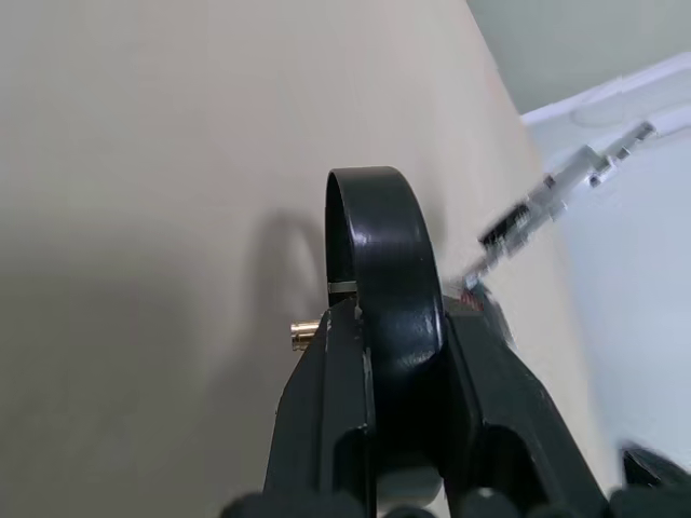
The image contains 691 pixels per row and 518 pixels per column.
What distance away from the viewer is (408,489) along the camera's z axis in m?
0.07

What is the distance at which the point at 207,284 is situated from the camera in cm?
11.3

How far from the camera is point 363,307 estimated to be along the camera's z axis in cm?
7.5

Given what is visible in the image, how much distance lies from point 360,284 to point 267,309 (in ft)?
0.20

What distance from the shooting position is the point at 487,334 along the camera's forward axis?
0.07 m

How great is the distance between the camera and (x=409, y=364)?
0.07m

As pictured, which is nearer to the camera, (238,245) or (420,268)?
(420,268)

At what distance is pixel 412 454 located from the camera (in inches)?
2.83

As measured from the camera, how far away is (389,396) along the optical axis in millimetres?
70

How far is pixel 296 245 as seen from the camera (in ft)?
0.49

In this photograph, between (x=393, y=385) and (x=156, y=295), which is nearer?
(x=393, y=385)

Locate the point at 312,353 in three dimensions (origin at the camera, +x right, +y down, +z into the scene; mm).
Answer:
(-6, 16, 75)

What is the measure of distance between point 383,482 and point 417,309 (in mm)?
30

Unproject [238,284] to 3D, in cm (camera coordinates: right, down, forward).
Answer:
(-3.1, 0.7, 12.3)

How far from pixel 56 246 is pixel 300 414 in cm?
6.3

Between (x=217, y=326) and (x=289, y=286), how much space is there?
0.111 feet

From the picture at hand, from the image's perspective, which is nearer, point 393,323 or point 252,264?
point 393,323

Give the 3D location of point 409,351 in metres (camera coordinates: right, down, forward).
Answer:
(0.011, 0.016, 0.072)

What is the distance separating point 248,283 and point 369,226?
5.5 centimetres

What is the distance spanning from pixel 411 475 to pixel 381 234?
44 millimetres

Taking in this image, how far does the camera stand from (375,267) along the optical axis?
79 millimetres
